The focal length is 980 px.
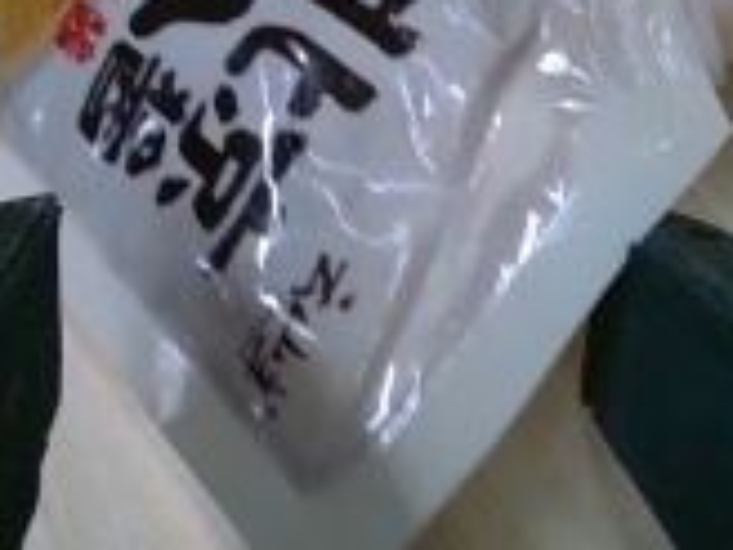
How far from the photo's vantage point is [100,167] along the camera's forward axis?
0.122 meters

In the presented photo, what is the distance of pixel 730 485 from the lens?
0.247ft

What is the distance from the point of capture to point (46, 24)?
0.420 ft

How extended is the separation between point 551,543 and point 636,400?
27 millimetres

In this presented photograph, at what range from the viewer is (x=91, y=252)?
12.5 cm

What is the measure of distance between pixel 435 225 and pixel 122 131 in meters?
0.041

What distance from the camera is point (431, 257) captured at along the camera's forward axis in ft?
0.361

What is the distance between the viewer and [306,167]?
112 millimetres

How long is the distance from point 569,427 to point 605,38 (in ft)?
0.144

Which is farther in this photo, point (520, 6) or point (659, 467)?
point (520, 6)

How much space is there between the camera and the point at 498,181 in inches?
4.37

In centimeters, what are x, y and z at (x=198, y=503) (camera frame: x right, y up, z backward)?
(-2.1, -2.8, -12.0)

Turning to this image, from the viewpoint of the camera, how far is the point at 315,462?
0.112 meters

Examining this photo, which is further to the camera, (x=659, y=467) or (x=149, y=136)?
(x=149, y=136)

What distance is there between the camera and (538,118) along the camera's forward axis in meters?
0.112

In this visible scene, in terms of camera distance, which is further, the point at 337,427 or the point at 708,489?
the point at 337,427

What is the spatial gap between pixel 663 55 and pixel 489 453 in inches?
1.90

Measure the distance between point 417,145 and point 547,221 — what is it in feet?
0.054

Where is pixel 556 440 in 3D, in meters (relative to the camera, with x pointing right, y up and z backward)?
(0.020, -0.018, -0.112)

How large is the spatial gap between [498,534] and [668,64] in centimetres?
5.5

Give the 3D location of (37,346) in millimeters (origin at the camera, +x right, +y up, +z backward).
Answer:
(-31, -7, -88)
